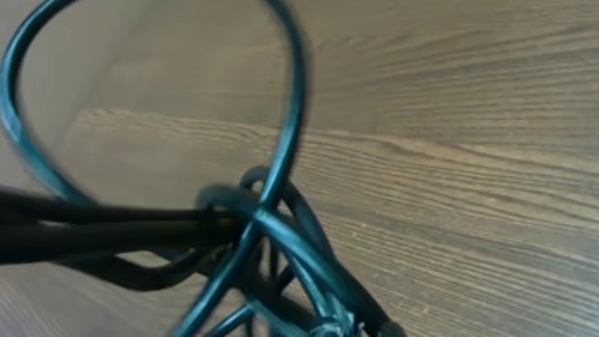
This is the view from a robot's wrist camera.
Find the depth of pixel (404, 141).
About 48 centimetres.
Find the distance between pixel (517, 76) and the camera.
About 43 centimetres.
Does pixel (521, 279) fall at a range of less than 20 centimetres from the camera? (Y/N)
N.
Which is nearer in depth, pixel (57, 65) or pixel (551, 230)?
Pixel (551, 230).
